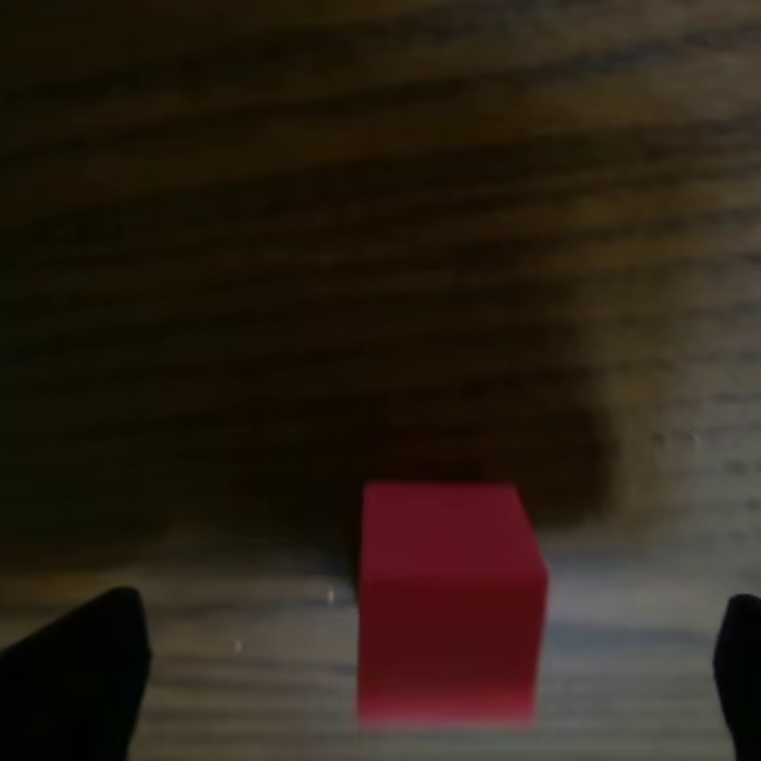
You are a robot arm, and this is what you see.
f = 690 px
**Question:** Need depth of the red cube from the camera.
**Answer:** 4 inches

